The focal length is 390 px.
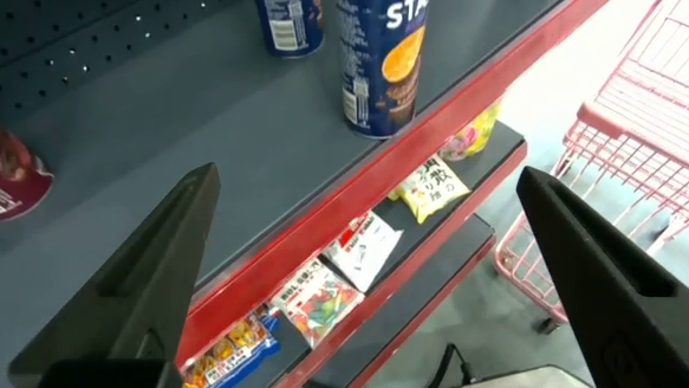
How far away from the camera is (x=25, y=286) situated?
30.3cm

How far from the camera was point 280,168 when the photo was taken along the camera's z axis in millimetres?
341

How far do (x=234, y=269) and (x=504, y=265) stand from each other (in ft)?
3.41

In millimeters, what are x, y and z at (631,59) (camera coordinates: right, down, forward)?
(659, -308, 897)

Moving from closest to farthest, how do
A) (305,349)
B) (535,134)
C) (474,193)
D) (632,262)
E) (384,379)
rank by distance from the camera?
1. (632,262)
2. (305,349)
3. (474,193)
4. (384,379)
5. (535,134)

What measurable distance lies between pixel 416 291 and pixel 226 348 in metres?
0.62

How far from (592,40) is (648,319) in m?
2.03

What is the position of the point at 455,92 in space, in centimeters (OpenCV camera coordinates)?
(10.9, -9.9, 38.5)

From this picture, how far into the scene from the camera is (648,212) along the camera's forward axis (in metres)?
1.30

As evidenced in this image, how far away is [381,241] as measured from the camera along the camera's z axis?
73.9 cm

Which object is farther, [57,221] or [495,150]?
[495,150]

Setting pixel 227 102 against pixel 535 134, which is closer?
pixel 227 102

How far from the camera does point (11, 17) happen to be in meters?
0.35

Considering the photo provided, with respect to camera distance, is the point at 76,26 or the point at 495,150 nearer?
the point at 76,26

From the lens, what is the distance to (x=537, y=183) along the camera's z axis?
11.4cm

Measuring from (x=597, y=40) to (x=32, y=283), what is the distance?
6.765 feet

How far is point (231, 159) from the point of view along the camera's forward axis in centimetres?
35.1

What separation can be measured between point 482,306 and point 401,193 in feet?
2.02

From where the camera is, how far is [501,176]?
0.86 metres

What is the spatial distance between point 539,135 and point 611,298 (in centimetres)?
158.1

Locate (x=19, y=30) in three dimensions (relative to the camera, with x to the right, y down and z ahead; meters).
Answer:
(-0.300, -0.151, 0.356)

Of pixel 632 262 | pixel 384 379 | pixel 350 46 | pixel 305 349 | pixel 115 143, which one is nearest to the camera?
pixel 632 262

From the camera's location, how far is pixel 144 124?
15.08 inches
